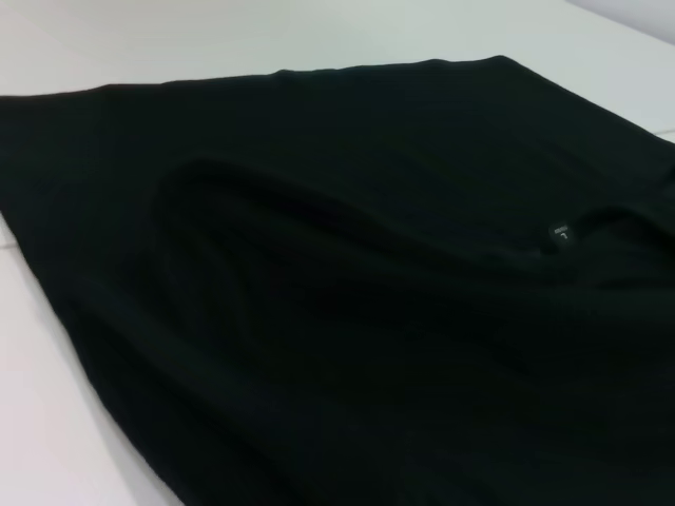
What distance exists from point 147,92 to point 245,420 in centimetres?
30.5

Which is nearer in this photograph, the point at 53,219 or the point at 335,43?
the point at 53,219

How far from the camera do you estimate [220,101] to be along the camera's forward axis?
47.2 cm

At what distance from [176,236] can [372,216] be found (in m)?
0.106

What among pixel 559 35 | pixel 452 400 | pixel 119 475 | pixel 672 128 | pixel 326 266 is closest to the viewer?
pixel 119 475

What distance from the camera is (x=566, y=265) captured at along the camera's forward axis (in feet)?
1.220

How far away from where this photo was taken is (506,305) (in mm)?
318

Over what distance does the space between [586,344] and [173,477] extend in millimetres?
202

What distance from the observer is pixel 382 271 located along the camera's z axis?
320 mm

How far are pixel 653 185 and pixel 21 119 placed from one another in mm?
442

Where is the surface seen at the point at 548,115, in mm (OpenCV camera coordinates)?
(193, -125, 571)

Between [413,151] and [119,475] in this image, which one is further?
[413,151]

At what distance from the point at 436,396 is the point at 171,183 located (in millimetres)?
186

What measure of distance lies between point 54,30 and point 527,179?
40.7cm

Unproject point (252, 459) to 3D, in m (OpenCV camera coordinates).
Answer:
(-0.027, 0.071, 0.227)

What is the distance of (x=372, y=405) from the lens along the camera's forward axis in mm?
259

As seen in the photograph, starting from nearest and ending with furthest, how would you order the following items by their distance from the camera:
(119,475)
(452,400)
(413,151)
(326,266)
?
1. (119,475)
2. (452,400)
3. (326,266)
4. (413,151)

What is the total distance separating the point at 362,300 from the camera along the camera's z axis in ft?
1.017

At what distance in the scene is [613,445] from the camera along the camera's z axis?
26.6 centimetres

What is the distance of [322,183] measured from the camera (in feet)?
1.312

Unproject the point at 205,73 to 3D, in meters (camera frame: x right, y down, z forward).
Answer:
(-0.102, -0.151, 0.527)

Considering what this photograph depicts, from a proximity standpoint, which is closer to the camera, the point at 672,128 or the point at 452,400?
the point at 452,400

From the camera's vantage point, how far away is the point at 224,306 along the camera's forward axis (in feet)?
0.954
